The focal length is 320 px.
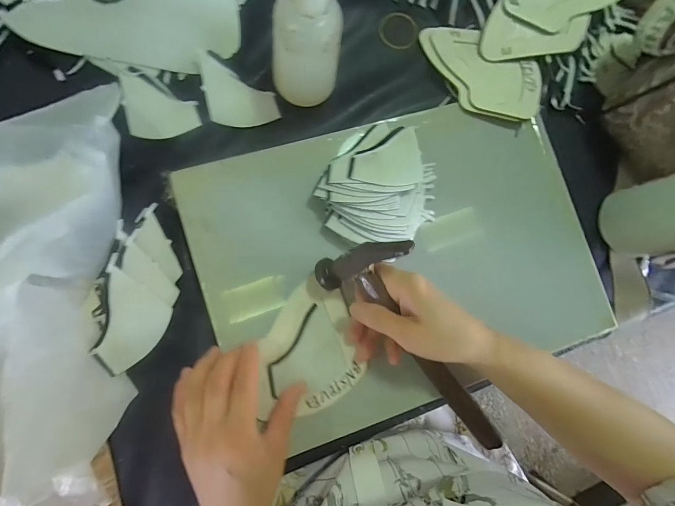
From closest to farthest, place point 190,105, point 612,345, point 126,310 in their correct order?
point 126,310
point 190,105
point 612,345

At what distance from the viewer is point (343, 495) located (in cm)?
27.4

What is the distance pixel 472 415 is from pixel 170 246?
1.098ft

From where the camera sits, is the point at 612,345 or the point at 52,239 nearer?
the point at 52,239

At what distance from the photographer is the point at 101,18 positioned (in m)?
0.32

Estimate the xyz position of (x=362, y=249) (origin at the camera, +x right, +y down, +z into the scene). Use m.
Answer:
(0.020, -0.003, 0.269)

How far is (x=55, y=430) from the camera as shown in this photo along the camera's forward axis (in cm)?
22.8

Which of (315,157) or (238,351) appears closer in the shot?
(238,351)

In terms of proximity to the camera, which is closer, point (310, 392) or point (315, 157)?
point (310, 392)

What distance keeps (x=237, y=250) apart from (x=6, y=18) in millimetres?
314

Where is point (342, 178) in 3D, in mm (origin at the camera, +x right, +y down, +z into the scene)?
(4, -69, 302)

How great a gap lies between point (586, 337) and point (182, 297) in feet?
1.42

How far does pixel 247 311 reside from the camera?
0.32 meters

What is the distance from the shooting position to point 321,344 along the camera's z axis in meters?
0.31

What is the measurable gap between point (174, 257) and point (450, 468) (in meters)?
0.32

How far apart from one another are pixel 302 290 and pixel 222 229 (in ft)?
0.32

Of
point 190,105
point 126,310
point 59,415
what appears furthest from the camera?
point 190,105

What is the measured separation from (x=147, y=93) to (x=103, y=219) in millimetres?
142

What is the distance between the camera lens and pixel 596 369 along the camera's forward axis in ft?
3.98

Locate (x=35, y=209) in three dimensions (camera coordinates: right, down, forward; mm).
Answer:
(-237, -34, 251)

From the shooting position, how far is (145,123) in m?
0.33

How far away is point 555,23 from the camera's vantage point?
36.4 cm

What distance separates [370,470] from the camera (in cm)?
28.6
